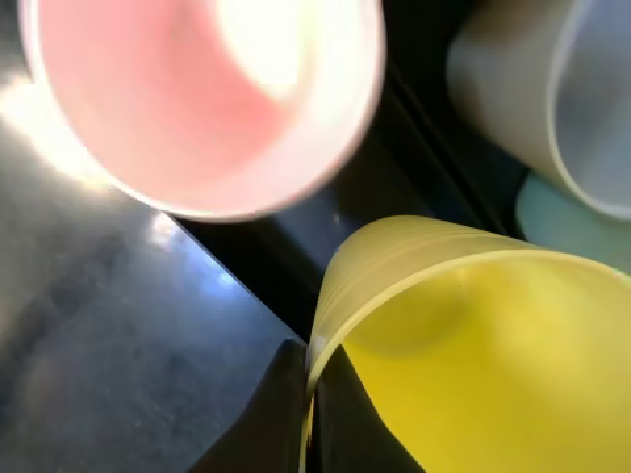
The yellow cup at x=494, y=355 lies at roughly 146 millimetres from the camera.
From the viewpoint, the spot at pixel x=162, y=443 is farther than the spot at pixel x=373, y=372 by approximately 74 millimetres.
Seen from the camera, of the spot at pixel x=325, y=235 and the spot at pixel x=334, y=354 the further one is the spot at pixel x=325, y=235.
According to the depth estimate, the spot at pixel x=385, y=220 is 204 millimetres from the camera.
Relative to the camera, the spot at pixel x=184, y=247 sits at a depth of 196 millimetres.
